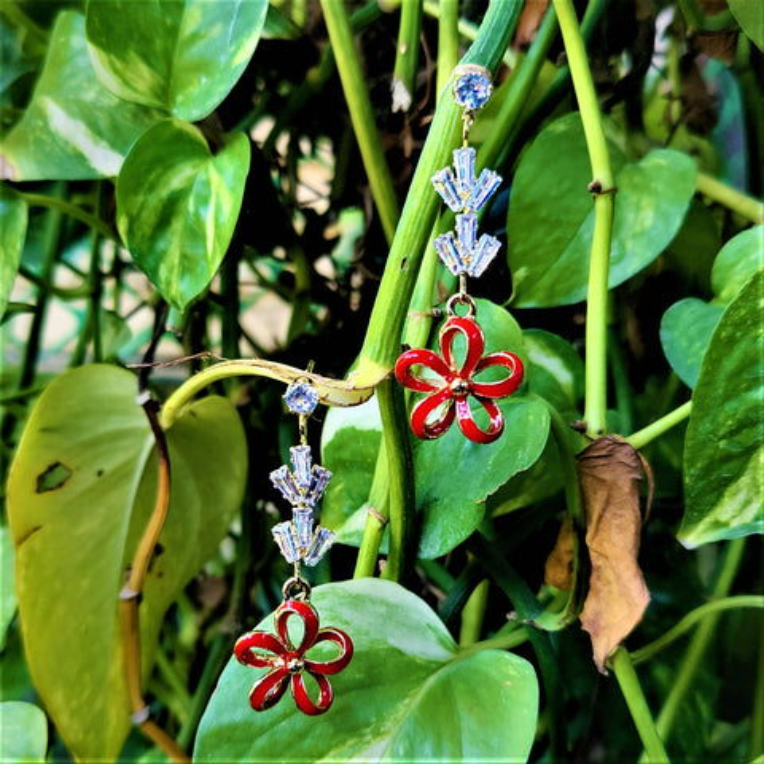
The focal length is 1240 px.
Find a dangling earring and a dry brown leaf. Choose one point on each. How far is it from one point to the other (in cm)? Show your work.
Dangling earring: at (462, 265), depth ≈ 20.9 cm
Dry brown leaf: at (611, 543), depth ≈ 22.8 cm
Gap in the image plane ≈ 5.7 cm
Depth gap = 22.8 - 20.9 = 1.9 cm
Straight-line distance = √(gap in the image plane² + depth gap²) = √(5.7² + 1.9²) = 6.0 cm
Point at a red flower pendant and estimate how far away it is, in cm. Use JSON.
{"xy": [457, 384], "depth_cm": 20.9}
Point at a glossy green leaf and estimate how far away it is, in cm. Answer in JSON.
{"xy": [104, 530], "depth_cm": 27.7}
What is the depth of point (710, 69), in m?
0.300
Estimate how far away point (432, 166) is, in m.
0.214
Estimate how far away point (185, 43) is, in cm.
25.6
